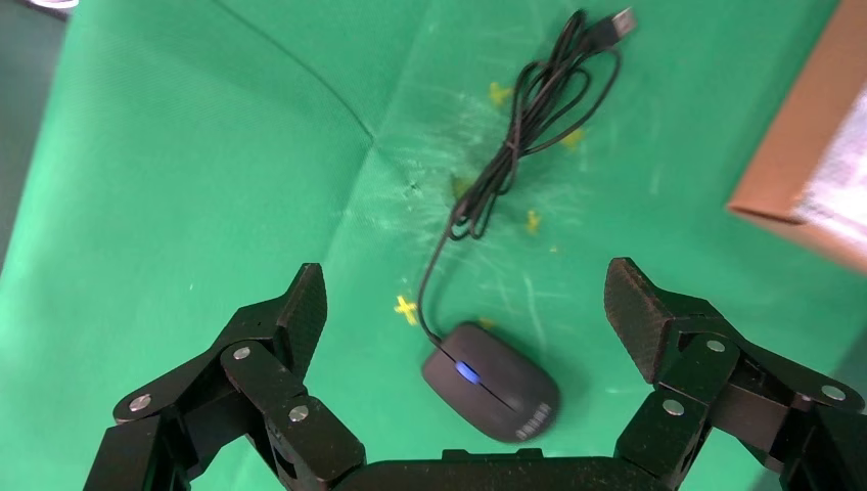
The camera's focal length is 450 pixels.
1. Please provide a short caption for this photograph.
Robotic gripper above a wired device
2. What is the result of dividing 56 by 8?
Dividing 56 by 8 gives 7.
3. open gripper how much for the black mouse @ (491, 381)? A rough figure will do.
My estimate is 6 cm.
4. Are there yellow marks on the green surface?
Yes, there are.
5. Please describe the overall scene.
A black computer mouse with a bundled cable lies on a green surface bearing several yellow marks. The two black jaws of a gripper extend from the bottom of the view, and part of a brown cardboard box is visible at the right edge.
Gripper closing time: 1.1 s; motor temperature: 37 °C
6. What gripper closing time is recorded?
The recorded gripper closing time is 1.1 s.
